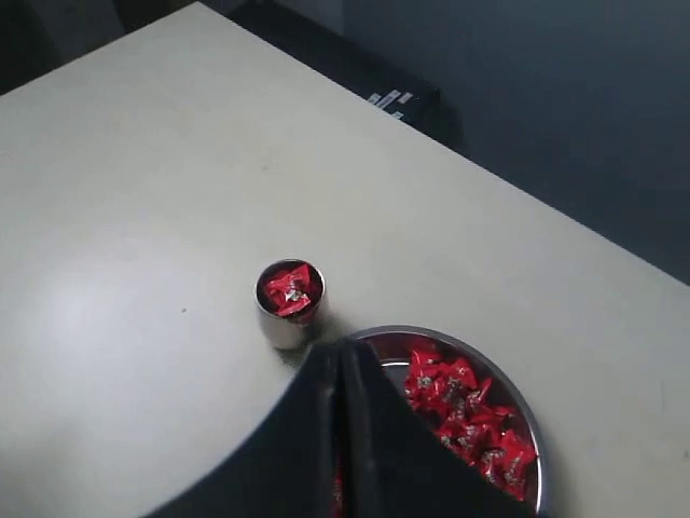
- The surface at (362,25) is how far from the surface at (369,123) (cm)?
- About 54 centimeters, straight-line.
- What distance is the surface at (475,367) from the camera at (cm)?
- 51 centimeters from the camera.
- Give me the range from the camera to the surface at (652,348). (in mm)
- Approximately 551 millimeters.
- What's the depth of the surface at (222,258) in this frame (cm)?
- Depth: 62 centimeters.
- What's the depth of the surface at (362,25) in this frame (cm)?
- Approximately 121 centimeters.
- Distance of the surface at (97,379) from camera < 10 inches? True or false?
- False
